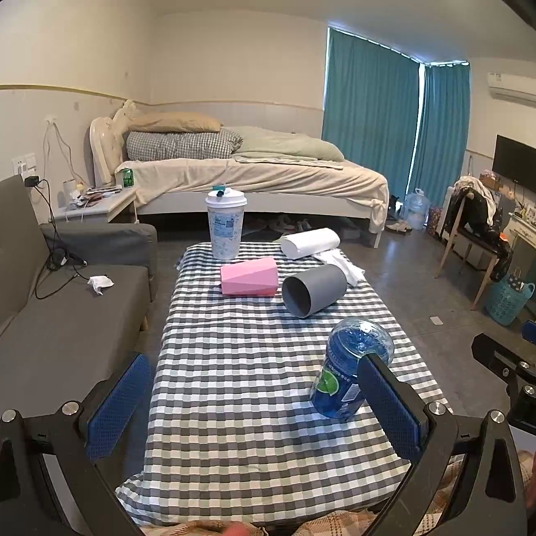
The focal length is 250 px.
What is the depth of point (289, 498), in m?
0.177
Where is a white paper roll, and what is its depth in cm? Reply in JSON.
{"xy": [302, 244], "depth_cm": 56.4}
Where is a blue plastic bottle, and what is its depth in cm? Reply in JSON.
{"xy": [336, 395], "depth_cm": 23.2}
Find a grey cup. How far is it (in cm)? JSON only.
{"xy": [320, 295], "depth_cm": 38.6}
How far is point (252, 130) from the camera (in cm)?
211.6
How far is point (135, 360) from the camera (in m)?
0.092
